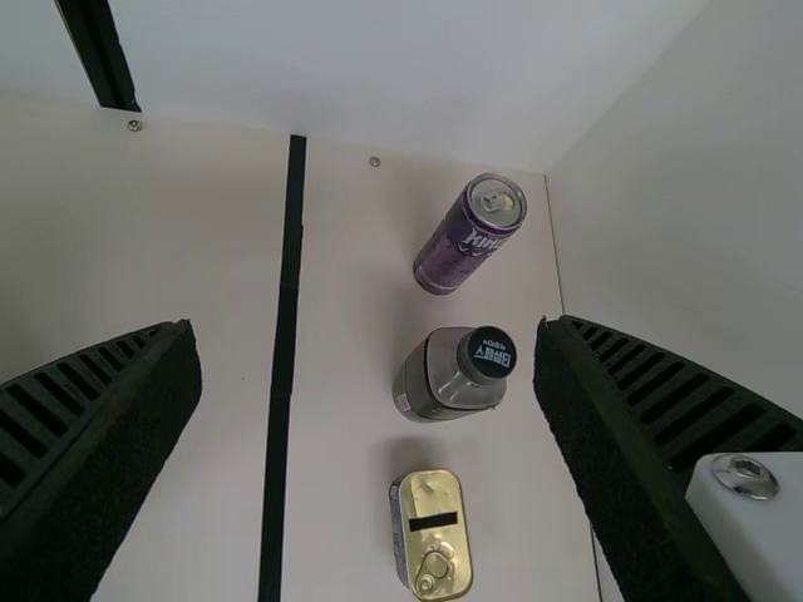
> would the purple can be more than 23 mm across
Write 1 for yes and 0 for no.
1
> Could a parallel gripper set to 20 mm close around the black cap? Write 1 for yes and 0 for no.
0
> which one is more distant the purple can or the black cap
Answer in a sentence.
Given the purple can and the black cap, the farther one from the lens is the purple can.
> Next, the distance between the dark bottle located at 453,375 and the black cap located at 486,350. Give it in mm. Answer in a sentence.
Going straight from the dark bottle located at 453,375 to the black cap located at 486,350 covers 33 mm.
